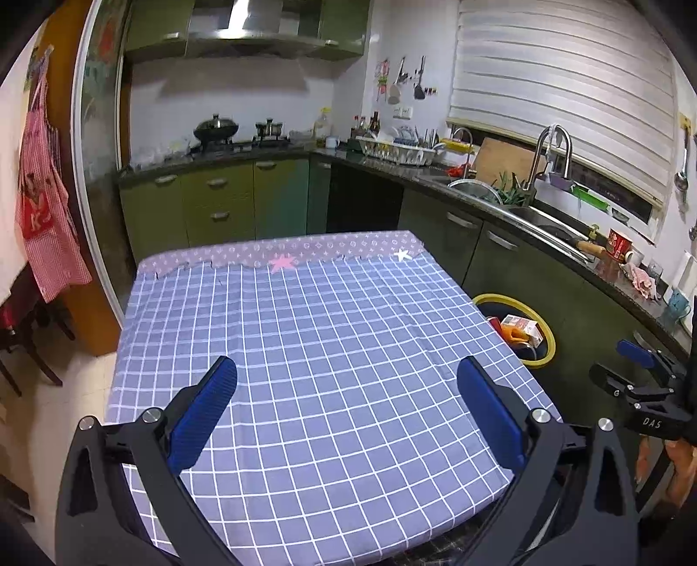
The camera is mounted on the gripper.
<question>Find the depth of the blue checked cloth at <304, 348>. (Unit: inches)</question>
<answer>Its depth is about 13.8 inches.</answer>
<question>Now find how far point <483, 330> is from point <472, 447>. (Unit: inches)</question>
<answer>~8.8 inches</answer>
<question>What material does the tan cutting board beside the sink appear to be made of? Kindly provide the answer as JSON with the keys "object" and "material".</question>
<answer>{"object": "cutting board", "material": "wood"}</answer>
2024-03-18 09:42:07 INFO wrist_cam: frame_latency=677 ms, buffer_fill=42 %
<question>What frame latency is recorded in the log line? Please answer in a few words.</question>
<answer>677 ms</answer>
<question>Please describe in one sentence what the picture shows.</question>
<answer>The picture shows a kitchen with green cabinets and a dark countertop along the walls, with a table covered by a checked cloth in the foreground between black gripper jaws with blue pads.</answer>
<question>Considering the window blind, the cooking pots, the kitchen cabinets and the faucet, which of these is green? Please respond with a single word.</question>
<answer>Cabinets</answer>
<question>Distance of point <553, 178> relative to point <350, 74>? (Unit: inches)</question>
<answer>Around 68.6 inches.</answer>
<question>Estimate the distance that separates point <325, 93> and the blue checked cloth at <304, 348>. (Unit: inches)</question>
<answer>I'd say 93.0 inches.</answer>
